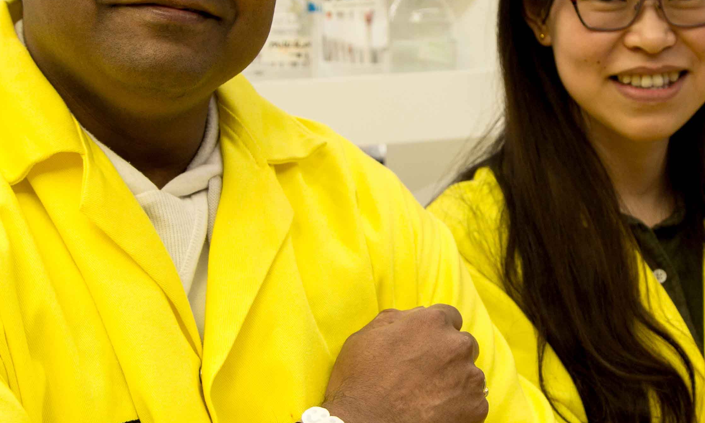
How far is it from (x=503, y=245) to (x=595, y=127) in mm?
224

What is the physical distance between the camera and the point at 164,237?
1.20 metres

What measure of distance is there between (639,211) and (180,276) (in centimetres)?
69

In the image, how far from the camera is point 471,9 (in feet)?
7.40

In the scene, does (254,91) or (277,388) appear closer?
(277,388)

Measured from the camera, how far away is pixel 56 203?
1114mm

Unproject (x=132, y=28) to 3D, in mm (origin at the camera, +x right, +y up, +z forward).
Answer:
(-195, 165, 1094)

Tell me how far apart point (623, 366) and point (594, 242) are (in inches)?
6.4

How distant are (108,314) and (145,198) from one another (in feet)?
0.47

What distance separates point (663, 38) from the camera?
1424 mm

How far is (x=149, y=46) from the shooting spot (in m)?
1.09

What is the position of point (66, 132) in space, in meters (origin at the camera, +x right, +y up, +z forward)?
(-0.26, 0.07, 1.12)

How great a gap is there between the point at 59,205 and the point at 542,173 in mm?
657

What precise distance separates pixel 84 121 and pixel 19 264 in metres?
0.17

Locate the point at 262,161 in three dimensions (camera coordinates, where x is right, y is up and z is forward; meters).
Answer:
(-0.09, 0.05, 1.26)

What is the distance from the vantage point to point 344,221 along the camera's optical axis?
1.28m

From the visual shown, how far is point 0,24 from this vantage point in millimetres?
1188

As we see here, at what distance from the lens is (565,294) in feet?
4.76

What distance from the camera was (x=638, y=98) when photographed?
1466 millimetres

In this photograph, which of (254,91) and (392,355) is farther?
(254,91)
